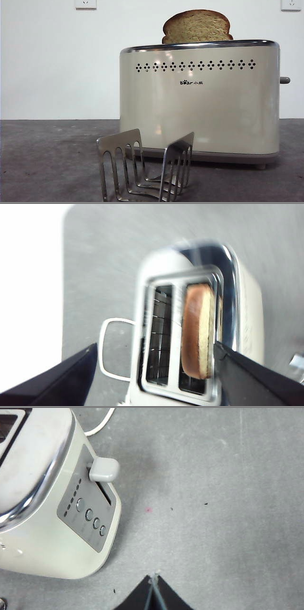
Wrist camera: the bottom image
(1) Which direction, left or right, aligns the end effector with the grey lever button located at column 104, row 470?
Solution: left
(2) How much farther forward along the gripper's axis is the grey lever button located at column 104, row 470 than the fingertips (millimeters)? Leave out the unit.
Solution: 137
